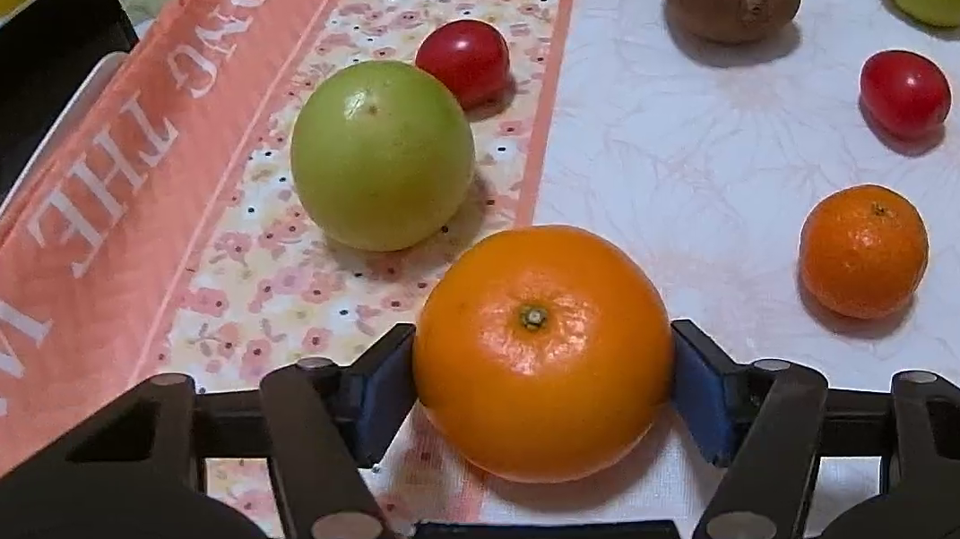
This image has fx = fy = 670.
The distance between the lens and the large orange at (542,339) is 13 centimetres.
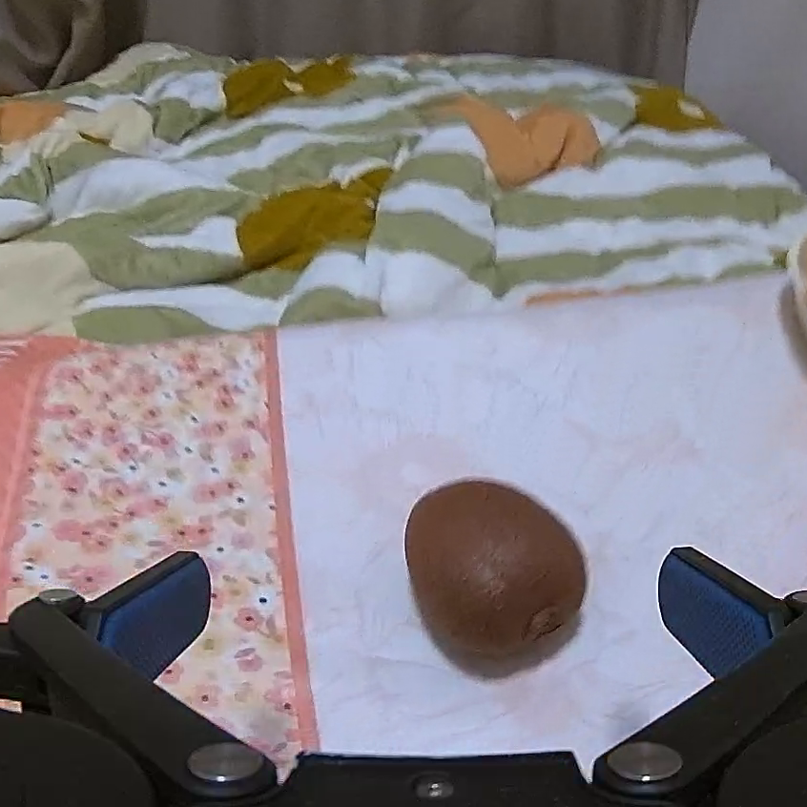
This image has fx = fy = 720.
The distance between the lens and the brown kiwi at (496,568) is 20 centimetres.
